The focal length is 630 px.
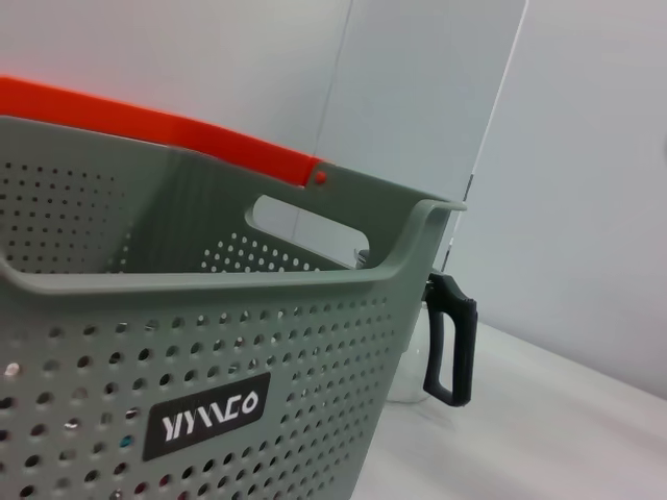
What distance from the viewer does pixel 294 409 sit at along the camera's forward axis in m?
0.282

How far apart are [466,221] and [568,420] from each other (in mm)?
389

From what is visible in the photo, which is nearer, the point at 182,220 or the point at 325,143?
the point at 182,220

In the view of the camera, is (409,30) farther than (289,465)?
Yes

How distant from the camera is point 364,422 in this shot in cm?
35.3

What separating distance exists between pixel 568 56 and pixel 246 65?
1.738 ft

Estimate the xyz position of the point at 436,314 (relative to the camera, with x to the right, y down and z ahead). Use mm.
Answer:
(94, 52, 550)

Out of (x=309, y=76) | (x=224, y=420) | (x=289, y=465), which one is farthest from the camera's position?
(x=309, y=76)

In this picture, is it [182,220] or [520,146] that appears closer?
[182,220]

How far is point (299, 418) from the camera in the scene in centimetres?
28.9

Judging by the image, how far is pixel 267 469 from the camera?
0.917 feet

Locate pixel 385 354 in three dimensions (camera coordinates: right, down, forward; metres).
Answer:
(0.031, 0.054, 0.342)

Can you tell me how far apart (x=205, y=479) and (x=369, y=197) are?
21.7cm

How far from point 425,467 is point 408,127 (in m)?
0.424

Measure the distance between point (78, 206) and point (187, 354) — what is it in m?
0.267

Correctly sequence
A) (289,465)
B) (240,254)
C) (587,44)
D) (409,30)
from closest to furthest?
(289,465) → (240,254) → (409,30) → (587,44)

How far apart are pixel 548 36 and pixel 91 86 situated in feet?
2.192

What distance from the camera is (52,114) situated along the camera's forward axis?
16.41 inches

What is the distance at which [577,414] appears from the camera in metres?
0.672

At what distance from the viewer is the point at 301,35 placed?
0.567 meters

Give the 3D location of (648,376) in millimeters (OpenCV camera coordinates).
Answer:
(422, 161, 842)

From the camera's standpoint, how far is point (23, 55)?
1.300 ft

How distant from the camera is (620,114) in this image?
32.99 inches
